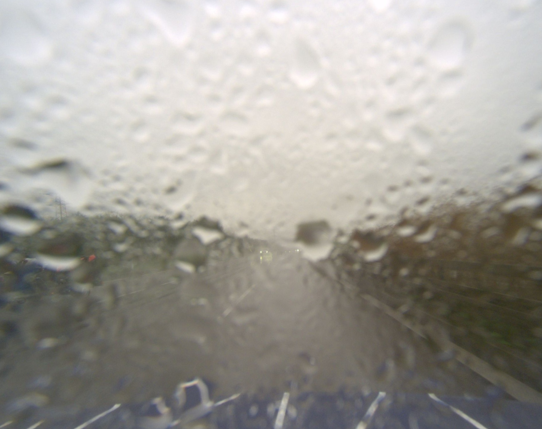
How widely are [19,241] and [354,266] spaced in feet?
79.6

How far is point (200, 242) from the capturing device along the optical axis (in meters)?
61.3

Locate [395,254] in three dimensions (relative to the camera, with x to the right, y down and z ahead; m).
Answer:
(4.33, 1.39, 9.42)

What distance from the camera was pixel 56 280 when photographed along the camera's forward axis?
347 inches

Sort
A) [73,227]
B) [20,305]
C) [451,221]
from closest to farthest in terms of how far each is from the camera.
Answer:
[451,221]
[20,305]
[73,227]

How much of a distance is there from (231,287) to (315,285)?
4045 mm

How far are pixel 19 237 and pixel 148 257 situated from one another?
47.9 feet

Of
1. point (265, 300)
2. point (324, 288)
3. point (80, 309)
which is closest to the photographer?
point (265, 300)

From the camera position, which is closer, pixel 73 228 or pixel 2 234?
pixel 2 234

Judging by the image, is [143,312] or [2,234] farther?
[2,234]

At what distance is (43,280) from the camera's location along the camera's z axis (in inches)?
368

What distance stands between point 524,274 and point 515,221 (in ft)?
3.08

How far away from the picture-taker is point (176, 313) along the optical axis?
7513mm

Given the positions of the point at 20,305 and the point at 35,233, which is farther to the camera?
the point at 35,233

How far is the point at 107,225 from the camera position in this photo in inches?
1273

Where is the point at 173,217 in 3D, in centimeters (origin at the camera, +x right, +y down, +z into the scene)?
(-1446, 73, 4355)

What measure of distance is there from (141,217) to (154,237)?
143 inches

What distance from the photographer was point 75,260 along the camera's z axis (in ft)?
30.7

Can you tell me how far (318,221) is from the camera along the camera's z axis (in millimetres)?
3579

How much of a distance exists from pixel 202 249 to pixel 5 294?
4884 cm

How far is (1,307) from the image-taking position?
22.4ft

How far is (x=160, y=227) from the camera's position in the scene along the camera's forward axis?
41924 mm

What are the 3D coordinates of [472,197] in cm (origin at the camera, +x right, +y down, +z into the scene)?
(432, -34, 589)
